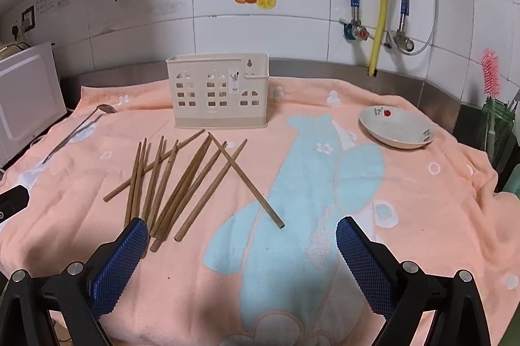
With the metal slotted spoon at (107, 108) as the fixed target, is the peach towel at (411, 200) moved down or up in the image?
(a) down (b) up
b
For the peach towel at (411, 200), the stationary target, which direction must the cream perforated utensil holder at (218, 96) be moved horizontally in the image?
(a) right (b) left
a
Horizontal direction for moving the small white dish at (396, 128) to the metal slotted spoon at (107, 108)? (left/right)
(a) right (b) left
b
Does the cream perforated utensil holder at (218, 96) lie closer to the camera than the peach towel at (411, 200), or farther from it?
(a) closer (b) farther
b
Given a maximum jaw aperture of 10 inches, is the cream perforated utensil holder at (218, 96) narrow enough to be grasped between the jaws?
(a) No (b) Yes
b
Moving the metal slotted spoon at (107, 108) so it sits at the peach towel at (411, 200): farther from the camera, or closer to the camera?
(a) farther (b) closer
b
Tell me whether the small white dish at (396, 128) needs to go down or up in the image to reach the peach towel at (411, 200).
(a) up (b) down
b
